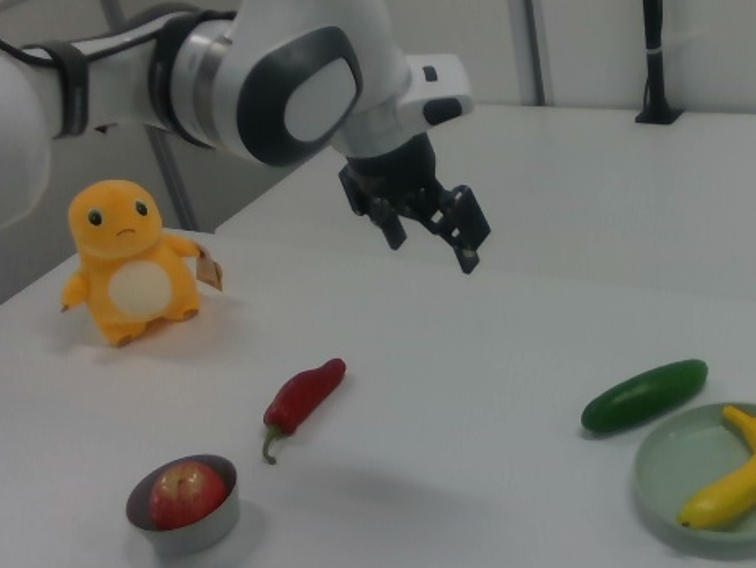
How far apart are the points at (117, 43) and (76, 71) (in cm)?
5.0
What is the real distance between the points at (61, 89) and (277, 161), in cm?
15.1
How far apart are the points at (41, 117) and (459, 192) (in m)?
0.380
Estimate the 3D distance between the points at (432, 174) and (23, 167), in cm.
38.8
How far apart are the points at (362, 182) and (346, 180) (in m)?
0.069
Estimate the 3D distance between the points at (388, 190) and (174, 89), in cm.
20.6
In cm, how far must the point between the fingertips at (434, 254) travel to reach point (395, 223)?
5.1
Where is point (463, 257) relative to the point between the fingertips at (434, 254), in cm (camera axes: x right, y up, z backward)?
3.2, -0.6, 4.3
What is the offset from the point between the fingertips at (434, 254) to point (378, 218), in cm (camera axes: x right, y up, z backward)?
-5.2, 3.3, 2.3
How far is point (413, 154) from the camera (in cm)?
85.6
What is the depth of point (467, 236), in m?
0.899
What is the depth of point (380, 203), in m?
0.924
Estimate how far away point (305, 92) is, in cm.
70.9
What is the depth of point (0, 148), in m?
0.543
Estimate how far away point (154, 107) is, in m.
0.752
